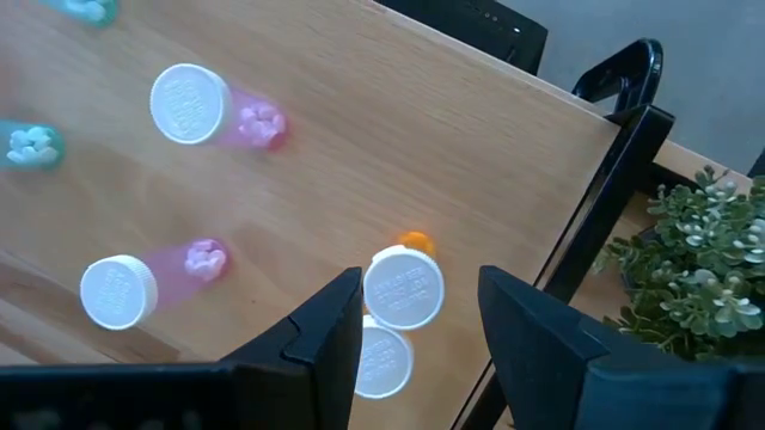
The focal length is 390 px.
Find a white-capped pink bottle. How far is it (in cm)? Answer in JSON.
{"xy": [132, 286], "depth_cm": 13.6}
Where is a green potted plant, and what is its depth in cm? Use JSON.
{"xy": [702, 238], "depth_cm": 17.2}
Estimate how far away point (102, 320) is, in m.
0.139
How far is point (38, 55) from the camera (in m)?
0.199
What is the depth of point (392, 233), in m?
0.187
